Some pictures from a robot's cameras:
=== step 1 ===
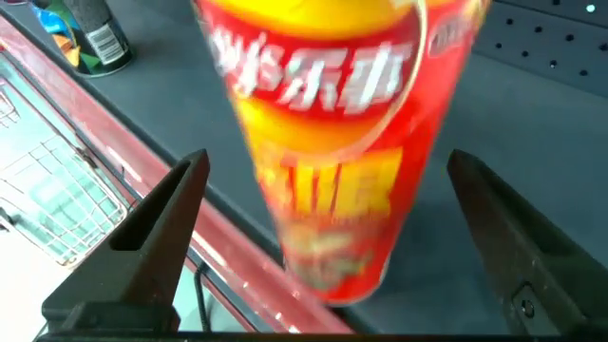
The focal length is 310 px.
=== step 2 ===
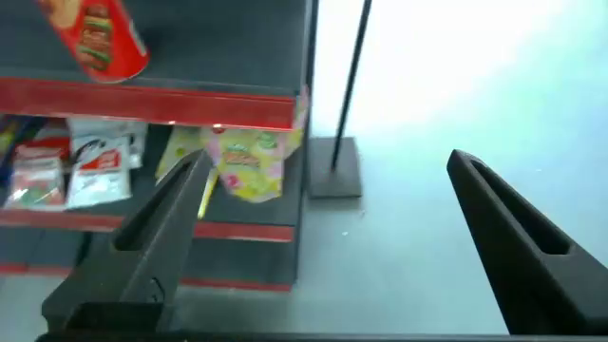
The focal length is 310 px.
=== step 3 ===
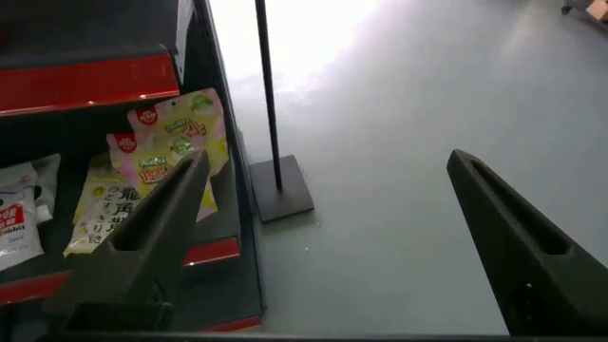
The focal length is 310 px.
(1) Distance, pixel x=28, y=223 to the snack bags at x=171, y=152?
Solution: 348 mm or so.
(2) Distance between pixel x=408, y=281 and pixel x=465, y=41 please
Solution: Approximately 1557 mm.
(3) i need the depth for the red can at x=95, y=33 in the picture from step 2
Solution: 268 mm or so.
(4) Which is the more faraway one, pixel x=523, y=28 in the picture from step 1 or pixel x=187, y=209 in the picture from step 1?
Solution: It's pixel x=523, y=28 in the picture from step 1.
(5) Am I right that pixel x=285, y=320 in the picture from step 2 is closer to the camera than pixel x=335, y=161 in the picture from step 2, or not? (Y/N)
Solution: Y.
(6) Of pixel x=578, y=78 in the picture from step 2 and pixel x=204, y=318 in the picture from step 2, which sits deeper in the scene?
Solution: The more distant is pixel x=578, y=78 in the picture from step 2.
